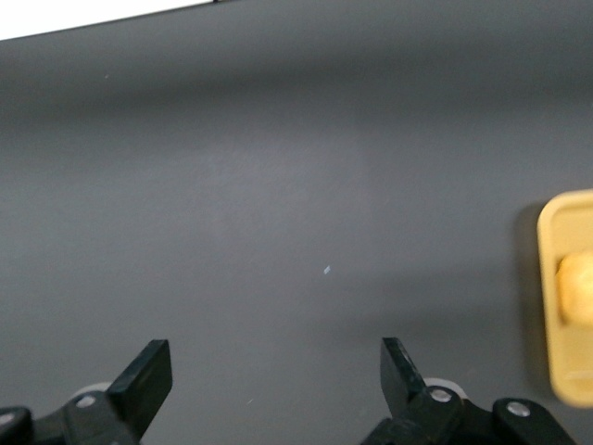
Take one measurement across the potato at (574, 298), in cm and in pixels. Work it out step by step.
Real size ~ 8.8 cm
Edge pixels: (574, 253), (574, 325)
Apparent size = 325 - 253 = 72 px
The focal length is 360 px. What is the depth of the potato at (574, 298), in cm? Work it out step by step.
Depth = focal length * real size / apparent size = 360 * 8.8 / 72 = 44.0 cm
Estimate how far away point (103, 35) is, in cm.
51.3
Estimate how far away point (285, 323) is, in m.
0.507
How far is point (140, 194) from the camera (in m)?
0.518
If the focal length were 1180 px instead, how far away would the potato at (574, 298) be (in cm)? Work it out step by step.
Depth = focal length * real size / apparent size = 1180 * 8.8 / 72 = 144.2 cm
